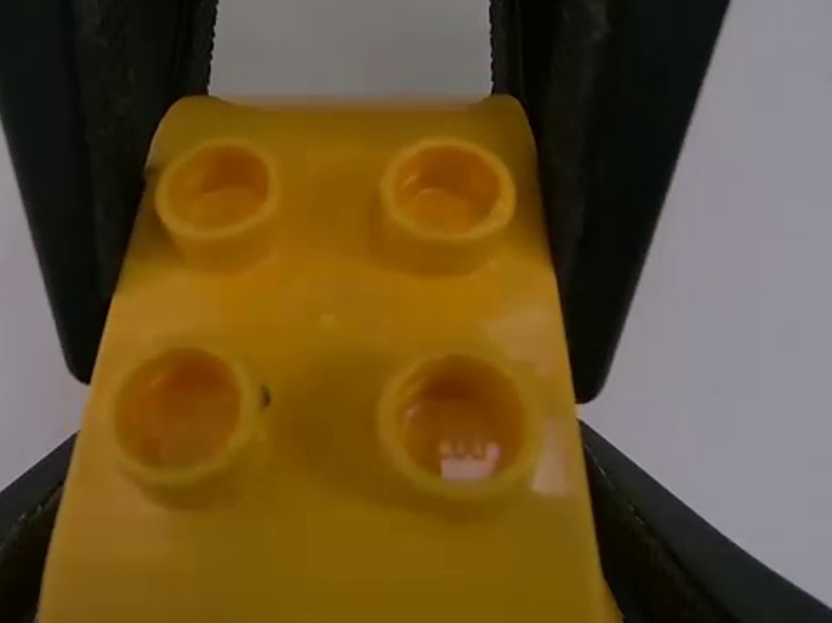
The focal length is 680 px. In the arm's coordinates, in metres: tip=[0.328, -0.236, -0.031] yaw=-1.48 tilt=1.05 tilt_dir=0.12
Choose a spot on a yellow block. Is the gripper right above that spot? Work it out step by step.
Yellow block: at (333, 315)
Spot straight below the gripper: (324, 461)
Error right in the image ~ 0.003 m
Error up in the image ~ -0.002 m
Image right, in the arm's axes = (cos(yaw), sin(yaw)) = (cos(-1.48), sin(-1.48)) = (0.091, -0.996)
Image up, in the arm's axes = (-sin(yaw), cos(yaw)) = (0.996, 0.091)
Move = error right * image right + error up * image up = 0.003 * (0.091, -0.996) + (-0.002) * (0.996, 0.091) = (-0.002, -0.003) m
Target = tip + move = (0.328, -0.236) + (-0.002, -0.003) = (0.326, -0.239) m
Distance to move = sqrt((-0.002)**2 + (-0.003)**2) = 0.004 m
Lined up (within 0.02 m)? 0.004 < 0.02, so yes
